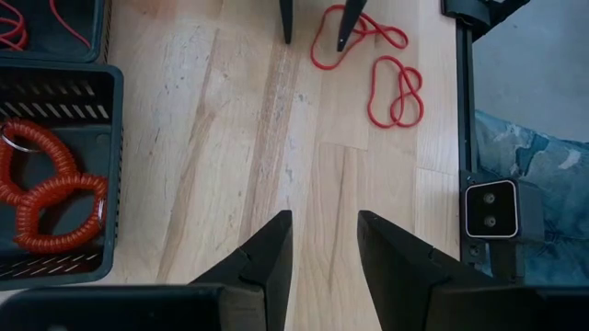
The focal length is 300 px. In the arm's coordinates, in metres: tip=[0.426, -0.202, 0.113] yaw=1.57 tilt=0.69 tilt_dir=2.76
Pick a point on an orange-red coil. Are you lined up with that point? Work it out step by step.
Orange-red coil: pixel (41, 244)
Where the gripper would land if lowered vertically: (265, 238)
Gap right in the image ≈ -0.132 m
Gap up in the image ≈ -0.006 m
Image right, in the arm's axes = (cos(yaw), sin(yaw)) = (cos(1.57), sin(1.57)) = (0.001, 1.000)
Image up, in the arm's axes = (-sin(yaw), cos(yaw)) = (-1.000, 0.001)
Move = gap right * image right + gap up * image up = -0.132 * (0.001, 1.000) + (-0.006) * (-1.000, 0.001) = (0.006, -0.132) m
New position = tip + move = (0.426, -0.202) + (0.006, -0.132) = (0.432, -0.334) m
Length of the move = sqrt(0.006^2 + (-0.132)^2) = 0.132 m
Lined up (within 0.02 m)? 0.132 >= 0.02, so no
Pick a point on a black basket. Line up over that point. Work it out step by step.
Black basket: pixel (64, 96)
Where the gripper would land if lowered vertically: (265, 238)
Gap right in the image ≈ -0.128 m
Gap up in the image ≈ 0.079 m
Image right, in the arm's axes = (cos(yaw), sin(yaw)) = (cos(1.57), sin(1.57)) = (0.001, 1.000)
Image up, in the arm's axes = (-sin(yaw), cos(yaw)) = (-1.000, 0.001)
Move = gap right * image right + gap up * image up = -0.128 * (0.001, 1.000) + 0.079 * (-1.000, 0.001) = (-0.079, -0.128) m
New position = tip + move = (0.426, -0.202) + (-0.079, -0.128) = (0.347, -0.330) m
Length of the move = sqrt((-0.079)^2 + (-0.128)^2) = 0.150 m
Lined up before the move (within 0.02 m)? 0.150 >= 0.02, so no
